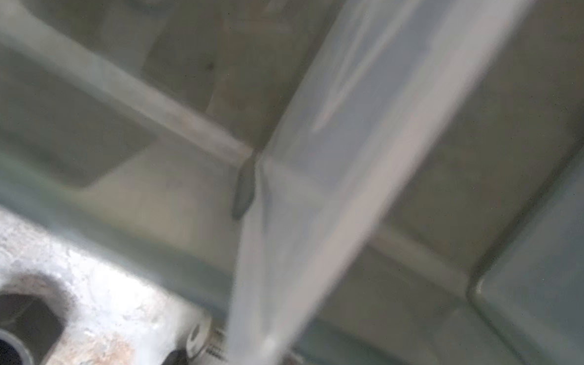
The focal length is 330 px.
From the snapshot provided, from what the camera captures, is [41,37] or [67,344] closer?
[41,37]

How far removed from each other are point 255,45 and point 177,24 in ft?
0.058

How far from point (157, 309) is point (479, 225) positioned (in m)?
0.090

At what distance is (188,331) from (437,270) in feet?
0.236

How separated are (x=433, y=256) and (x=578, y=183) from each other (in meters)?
0.039

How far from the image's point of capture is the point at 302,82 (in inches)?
3.04

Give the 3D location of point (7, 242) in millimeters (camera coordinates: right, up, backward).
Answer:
(-76, -15, -82)

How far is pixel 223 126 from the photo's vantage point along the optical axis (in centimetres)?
7.8

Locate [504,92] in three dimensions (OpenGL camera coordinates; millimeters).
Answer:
(49, 20, -83)

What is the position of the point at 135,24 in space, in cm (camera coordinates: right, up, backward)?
(-3.5, 3.3, -7.0)

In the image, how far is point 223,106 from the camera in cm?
7.7

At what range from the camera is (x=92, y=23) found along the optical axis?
0.227 feet

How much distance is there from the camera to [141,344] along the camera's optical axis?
9.5 centimetres

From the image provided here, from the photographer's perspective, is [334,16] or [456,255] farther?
[456,255]

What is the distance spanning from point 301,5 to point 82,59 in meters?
0.051

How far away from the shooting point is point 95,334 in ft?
0.303

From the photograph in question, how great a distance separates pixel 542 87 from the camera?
0.084m

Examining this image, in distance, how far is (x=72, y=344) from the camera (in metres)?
0.092

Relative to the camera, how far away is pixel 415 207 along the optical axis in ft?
0.293

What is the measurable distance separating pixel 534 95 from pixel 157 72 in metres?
0.088

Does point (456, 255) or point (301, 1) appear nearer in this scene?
point (301, 1)
